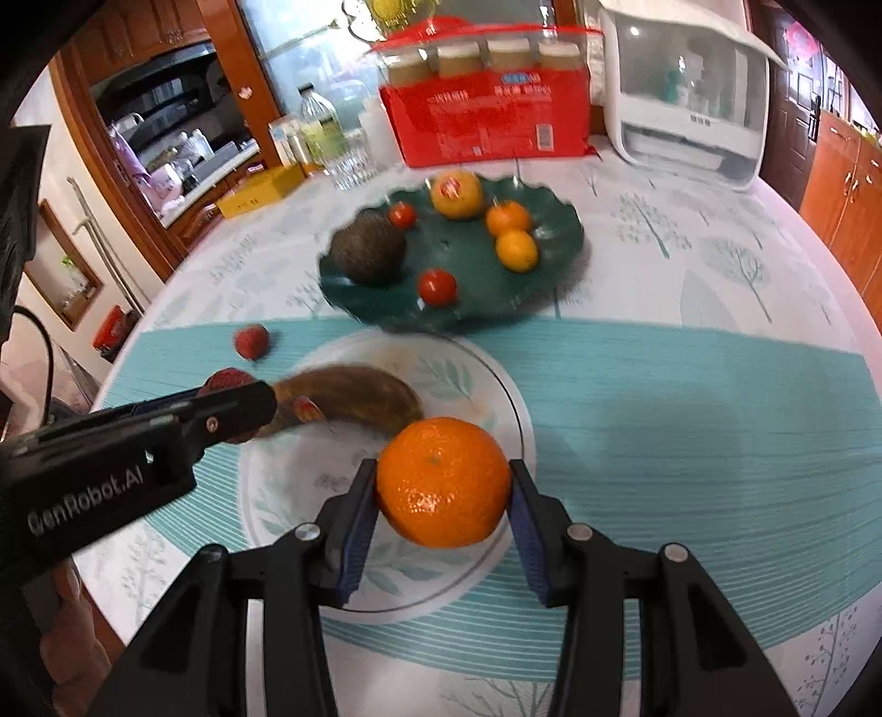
<question>In OpenGL-style texture coordinates with v = 0 at the bottom of the image, which has the smaller v, the banana or the cherry tomato at (436, 284)?</question>
<answer>the banana</answer>
<question>Would sliding the cherry tomato at (436, 284) leftward in the image start closing the horizontal gap to the dark red fruit at (252, 340)?</question>
<answer>yes</answer>
